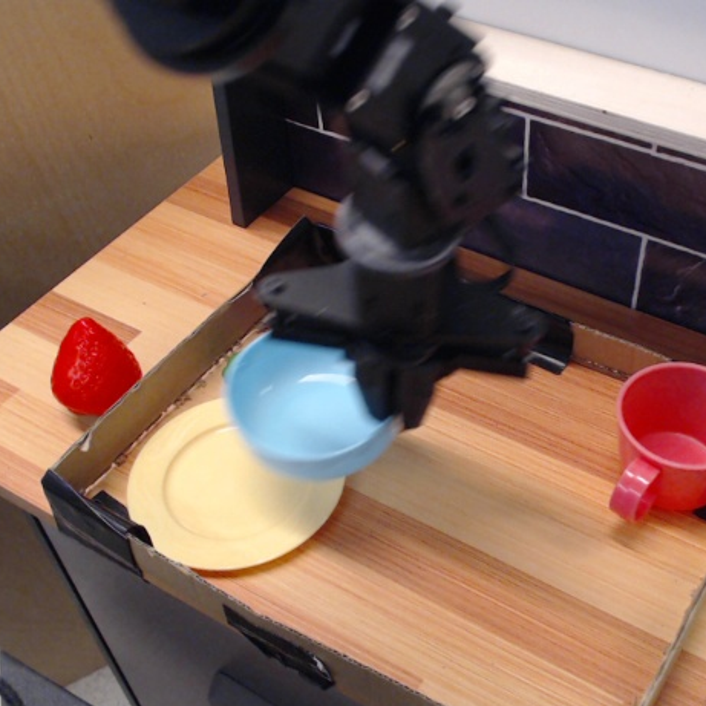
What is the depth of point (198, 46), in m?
0.174
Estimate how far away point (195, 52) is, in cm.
17.7
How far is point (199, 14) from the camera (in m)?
0.166
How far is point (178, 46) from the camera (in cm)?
17.6
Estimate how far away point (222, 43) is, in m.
0.175
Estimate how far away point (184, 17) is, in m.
0.175
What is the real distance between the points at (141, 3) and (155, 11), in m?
0.004
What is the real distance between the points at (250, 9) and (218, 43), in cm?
1.0
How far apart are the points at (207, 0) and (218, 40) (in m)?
0.009
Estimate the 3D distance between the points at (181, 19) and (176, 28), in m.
0.002
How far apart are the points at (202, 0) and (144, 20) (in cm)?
2.1
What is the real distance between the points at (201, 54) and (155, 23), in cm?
1.1
